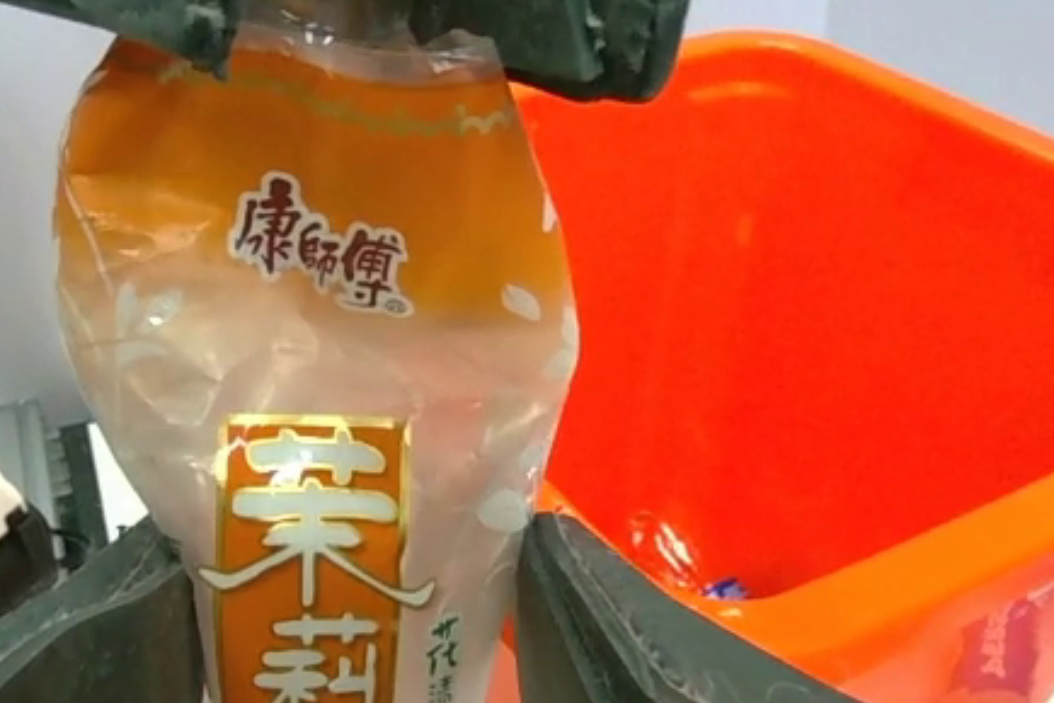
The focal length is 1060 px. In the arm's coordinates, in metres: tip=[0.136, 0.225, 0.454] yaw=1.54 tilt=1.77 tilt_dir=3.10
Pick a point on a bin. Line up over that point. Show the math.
Bin: pixel (948, 347)
Where the gripper would land: (359, 534)
Gap right in the picture ≈ 0.244 m
Gap up in the picture ≈ 0.267 m
Picture right, in the arm's axes = (cos(yaw), sin(yaw)) = (cos(1.54), sin(1.54)) = (0.031, 1.000)
Picture up, in the arm's axes = (-sin(yaw), cos(yaw)) = (-1.000, 0.031)
Move = gap right × picture right + gap up × picture up = 0.244 × (0.031, 1.000) + 0.267 × (-1.000, 0.031) = (-0.259, 0.252) m
New position = tip + move = (0.136, 0.225) + (-0.259, 0.252) = (-0.123, 0.477) m
Distance to move = √((-0.259)² + 0.252²) = 0.361 m
Lined up before the move (within 0.02 m)? 0.361 ≥ 0.02, so no
